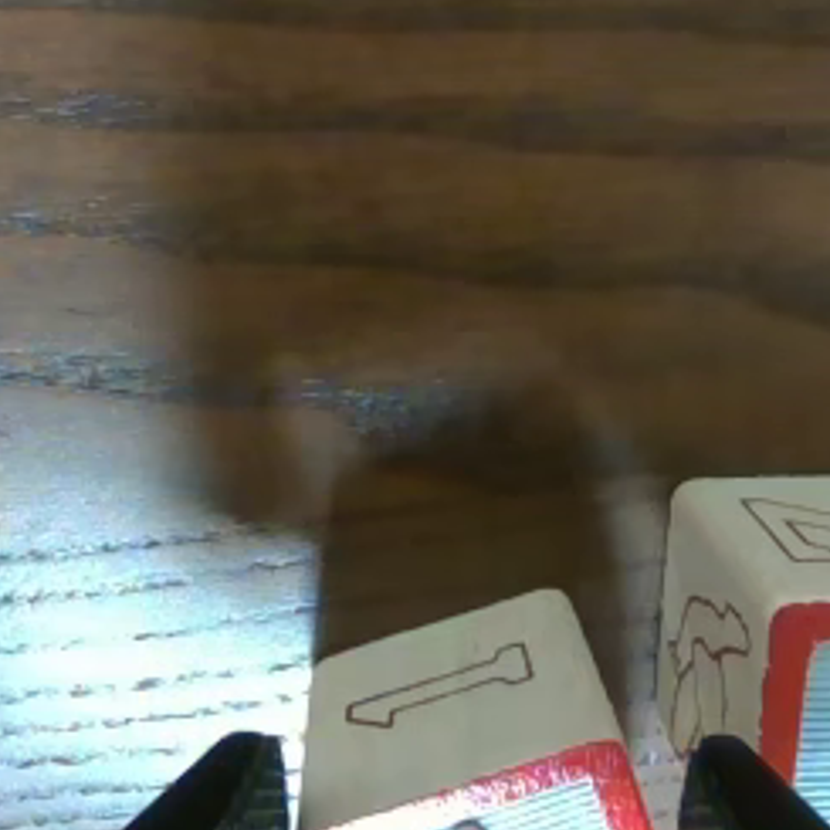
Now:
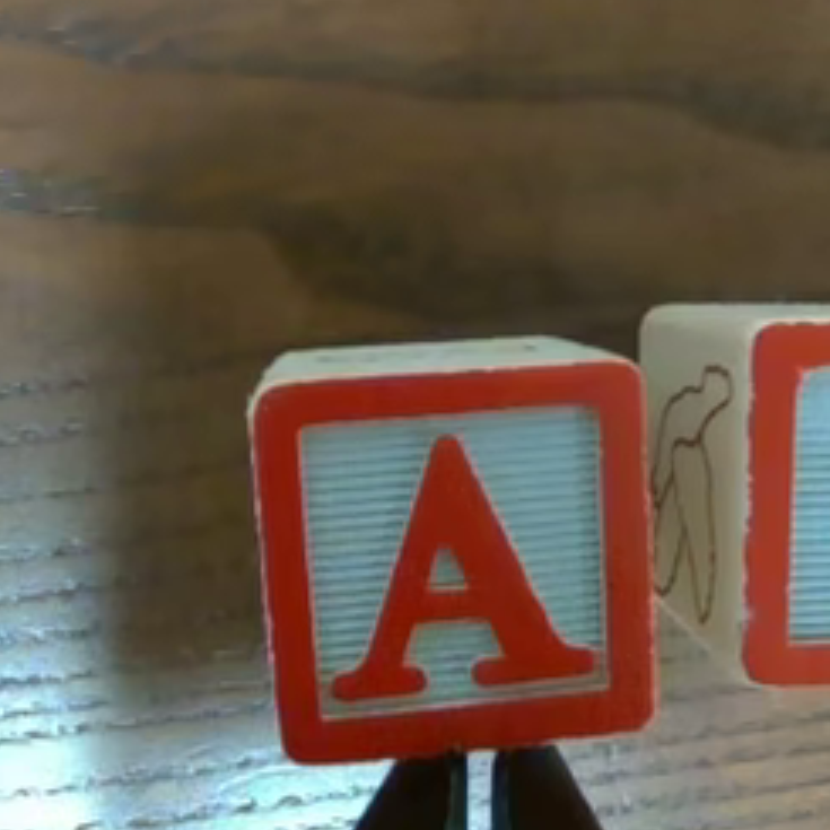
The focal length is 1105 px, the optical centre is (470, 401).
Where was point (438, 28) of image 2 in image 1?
[500, 218]
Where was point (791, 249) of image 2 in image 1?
out of view
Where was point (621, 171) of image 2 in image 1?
[672, 351]
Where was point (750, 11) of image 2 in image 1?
[810, 198]
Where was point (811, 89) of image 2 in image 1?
out of view
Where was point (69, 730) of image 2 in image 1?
hidden
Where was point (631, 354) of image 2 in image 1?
[671, 516]
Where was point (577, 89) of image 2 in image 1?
[634, 275]
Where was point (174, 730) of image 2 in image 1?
out of view
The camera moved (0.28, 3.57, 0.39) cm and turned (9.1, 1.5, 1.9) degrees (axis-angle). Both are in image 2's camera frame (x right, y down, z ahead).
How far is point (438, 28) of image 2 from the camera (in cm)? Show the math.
In image 1: (500, 218)
Lens distortion: small
Corrected for the turn = (500, 218) rotated by (-9.1, -1.5, -1.9) degrees = (468, 395)
Disparity in y = 395 - 28 = 367 px
Pixels from centre = 395 - 401 = -6 px
Depth = (focal length * move down - pixels from centre * move ahead) / disparity = (1105 * 3.57 - (-6) * 0.39) / 367 = (3944.85 - (-2.34)) / 367 = 3947.19 / 367 = 10.8 cm
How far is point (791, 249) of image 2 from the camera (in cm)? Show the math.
In image 1: out of view, so can't triangulate
Depth: about 11.5 cm
